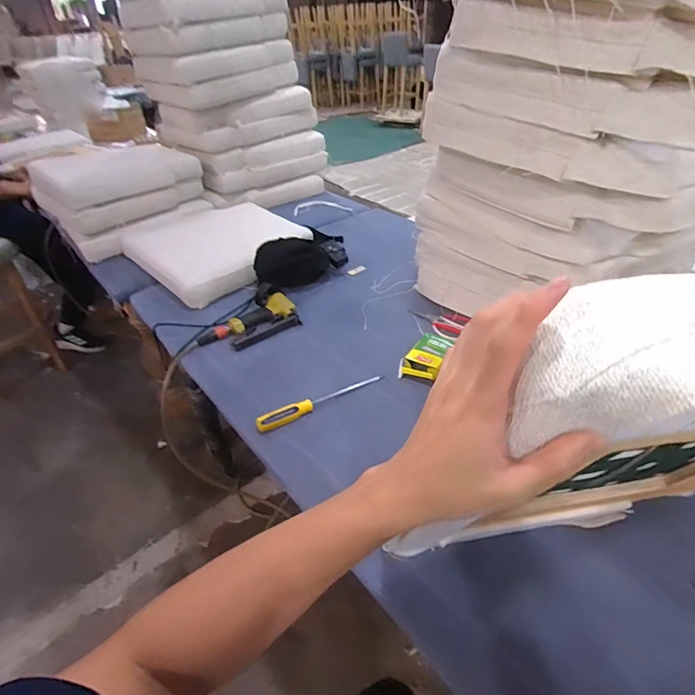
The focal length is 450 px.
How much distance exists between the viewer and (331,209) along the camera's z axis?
5.982 ft

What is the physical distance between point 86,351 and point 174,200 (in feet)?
4.07

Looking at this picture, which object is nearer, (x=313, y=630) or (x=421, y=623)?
(x=421, y=623)

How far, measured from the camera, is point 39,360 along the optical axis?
2.33 meters

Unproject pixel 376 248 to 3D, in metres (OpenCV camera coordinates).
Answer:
(0.097, -0.333, 1.514)

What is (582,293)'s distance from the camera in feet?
0.92

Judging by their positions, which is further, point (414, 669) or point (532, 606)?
point (414, 669)

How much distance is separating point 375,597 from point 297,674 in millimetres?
766

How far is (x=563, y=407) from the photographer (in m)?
0.26

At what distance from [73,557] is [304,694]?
3.223 ft

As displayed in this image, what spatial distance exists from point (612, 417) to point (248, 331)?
0.98m

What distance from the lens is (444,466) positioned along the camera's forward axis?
0.908 ft

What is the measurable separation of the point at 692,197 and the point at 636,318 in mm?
721

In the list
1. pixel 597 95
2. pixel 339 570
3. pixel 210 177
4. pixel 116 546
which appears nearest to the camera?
pixel 339 570

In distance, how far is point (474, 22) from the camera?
82.3cm

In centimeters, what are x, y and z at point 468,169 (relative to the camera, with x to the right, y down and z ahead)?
(25.3, -37.1, 94.7)

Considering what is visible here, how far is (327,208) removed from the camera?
182.4cm

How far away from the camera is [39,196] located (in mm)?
1512

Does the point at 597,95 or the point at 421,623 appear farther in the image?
the point at 597,95

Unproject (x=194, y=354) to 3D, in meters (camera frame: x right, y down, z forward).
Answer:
(-0.374, 0.018, 1.093)

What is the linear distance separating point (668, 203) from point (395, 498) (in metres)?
0.78

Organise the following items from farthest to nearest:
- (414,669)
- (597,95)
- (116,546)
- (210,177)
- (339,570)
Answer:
(210,177) > (116,546) > (414,669) > (597,95) > (339,570)

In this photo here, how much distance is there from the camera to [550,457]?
270 mm
